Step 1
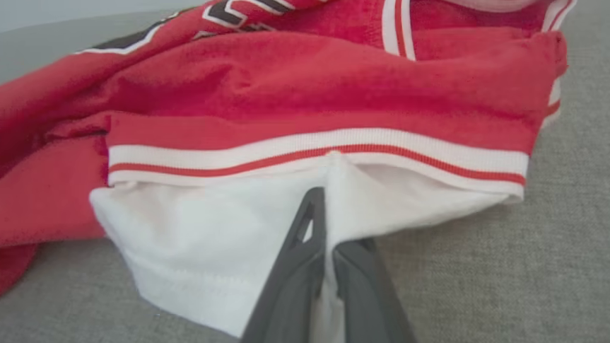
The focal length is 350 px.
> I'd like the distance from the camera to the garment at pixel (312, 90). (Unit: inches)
5.8 inches
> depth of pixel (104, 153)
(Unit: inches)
6.5 inches
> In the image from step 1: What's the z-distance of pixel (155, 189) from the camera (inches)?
5.9 inches
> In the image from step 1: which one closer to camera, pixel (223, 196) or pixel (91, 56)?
pixel (223, 196)
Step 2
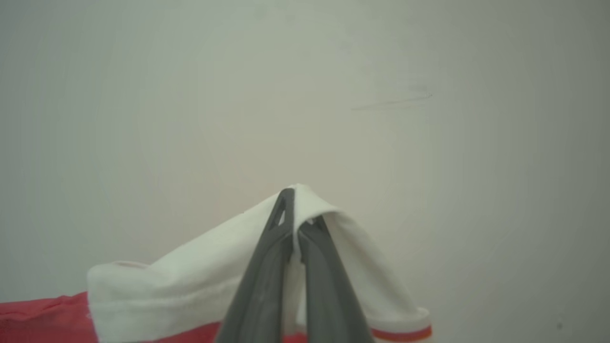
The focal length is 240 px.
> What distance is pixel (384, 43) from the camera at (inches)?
12.4 inches
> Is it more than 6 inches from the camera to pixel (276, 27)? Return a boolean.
true
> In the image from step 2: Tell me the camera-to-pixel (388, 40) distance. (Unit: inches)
12.4 inches
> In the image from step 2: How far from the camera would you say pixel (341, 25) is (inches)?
12.6 inches
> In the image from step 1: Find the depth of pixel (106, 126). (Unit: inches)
6.7 inches
